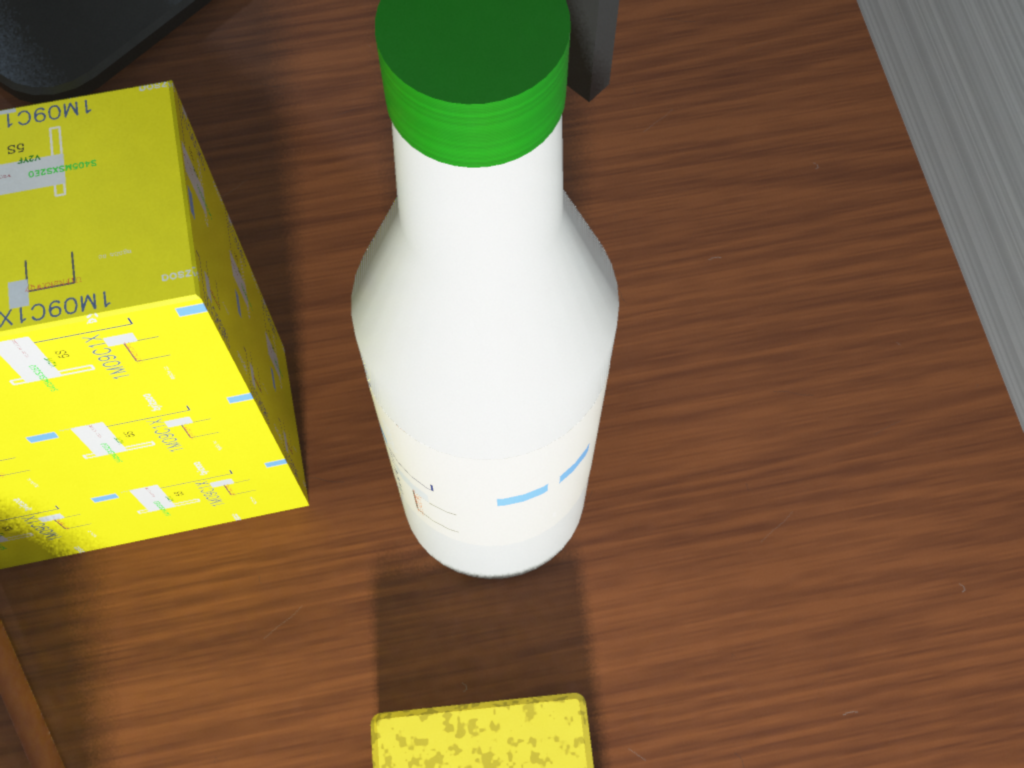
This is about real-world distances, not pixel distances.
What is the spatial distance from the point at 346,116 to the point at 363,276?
212 millimetres

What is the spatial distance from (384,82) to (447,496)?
144 millimetres

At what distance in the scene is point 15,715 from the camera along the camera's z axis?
1.183 ft

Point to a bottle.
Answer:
(484, 286)

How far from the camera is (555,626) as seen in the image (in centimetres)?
37.9

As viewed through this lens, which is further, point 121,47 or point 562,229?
point 121,47

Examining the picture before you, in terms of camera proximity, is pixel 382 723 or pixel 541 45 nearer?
pixel 541 45

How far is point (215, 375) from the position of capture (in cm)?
29.2

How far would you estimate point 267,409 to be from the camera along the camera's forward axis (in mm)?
334

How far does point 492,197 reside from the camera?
203 millimetres

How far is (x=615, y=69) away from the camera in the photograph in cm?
46.3

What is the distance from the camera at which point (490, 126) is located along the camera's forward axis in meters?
0.184

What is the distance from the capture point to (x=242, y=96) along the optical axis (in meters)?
0.458

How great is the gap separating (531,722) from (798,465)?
127 millimetres

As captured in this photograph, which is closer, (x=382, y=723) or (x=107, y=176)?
(x=107, y=176)

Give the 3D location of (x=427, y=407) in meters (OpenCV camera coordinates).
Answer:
(-0.018, 0.005, 0.258)

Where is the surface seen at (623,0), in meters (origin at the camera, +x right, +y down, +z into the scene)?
(0.044, -0.152, 0.476)

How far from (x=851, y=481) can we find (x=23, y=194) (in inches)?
10.52
